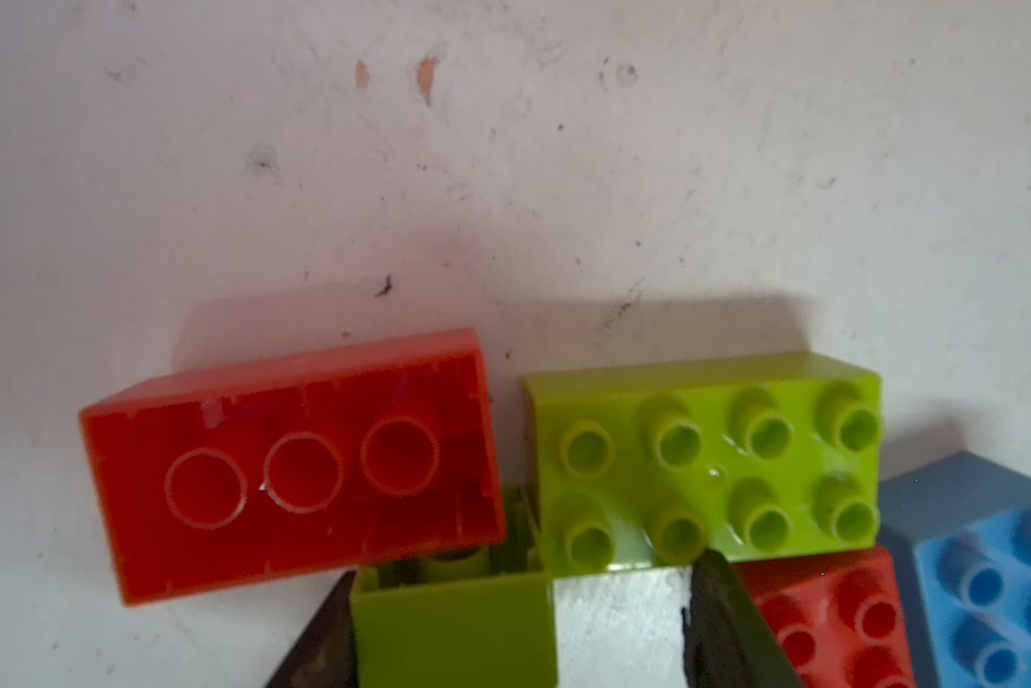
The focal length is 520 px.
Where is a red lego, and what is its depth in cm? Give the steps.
Position in the image: (318, 460)
Endpoints: (100, 498), (491, 433)
Size in the image = √((491 − 100)² + (498 − 433)²) = 396 px
Physical size ≈ 6.5 cm
Distance = focal length × physical size / size in the image = 520 × 6.5 / 396 = 8.5 cm
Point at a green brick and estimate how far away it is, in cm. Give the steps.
Position in the image: (451, 621)
Endpoints: (354, 620), (551, 596)
Size in the image = √((551 − 354)² + (620 − 596)²) = 198 px
Physical size ≈ 3.2 cm
Distance = focal length × physical size / size in the image = 520 × 3.2 / 198 = 8.4 cm
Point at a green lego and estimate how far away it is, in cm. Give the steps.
Position in the image: (724, 454)
Endpoints: (536, 476), (877, 445)
Size in the image = √((877 − 536)² + (476 − 445)²) = 342 px
Physical size ≈ 6.1 cm
Distance = focal length × physical size / size in the image = 520 × 6.1 / 342 = 9.3 cm
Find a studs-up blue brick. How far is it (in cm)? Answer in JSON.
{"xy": [992, 557], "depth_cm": 10.1}
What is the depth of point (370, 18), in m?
0.10
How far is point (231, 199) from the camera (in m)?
0.10
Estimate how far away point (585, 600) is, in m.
0.12
